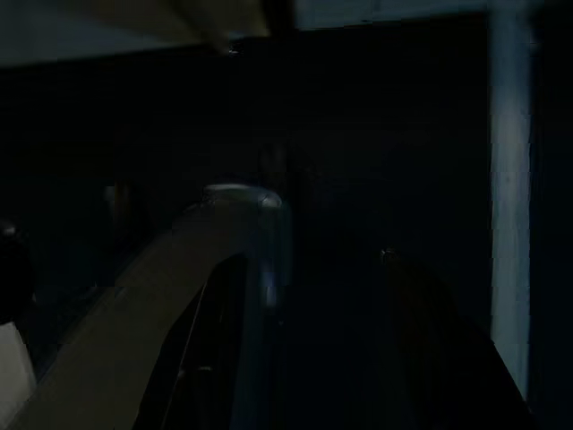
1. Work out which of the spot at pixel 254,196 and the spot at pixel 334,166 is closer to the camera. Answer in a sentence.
Between the spot at pixel 254,196 and the spot at pixel 334,166, the one that comes first in depth is the spot at pixel 254,196.
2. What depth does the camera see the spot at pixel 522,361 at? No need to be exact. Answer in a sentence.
Relative to the camera, the spot at pixel 522,361 sits at a depth of 61 cm.
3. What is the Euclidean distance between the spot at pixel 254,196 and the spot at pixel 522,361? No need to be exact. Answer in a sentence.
The estimated distance from the spot at pixel 522,361 to the spot at pixel 254,196 is 63 cm.
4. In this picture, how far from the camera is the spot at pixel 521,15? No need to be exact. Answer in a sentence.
The spot at pixel 521,15 has a depth from the camera of 54 cm.
